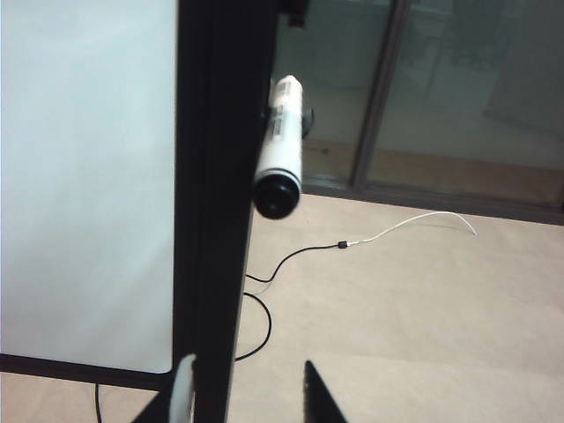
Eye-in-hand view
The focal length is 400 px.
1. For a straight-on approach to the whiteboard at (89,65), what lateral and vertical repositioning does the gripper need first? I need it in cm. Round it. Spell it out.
seven centimetres left, five centimetres up
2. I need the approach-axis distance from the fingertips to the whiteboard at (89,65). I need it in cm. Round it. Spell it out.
eleven centimetres
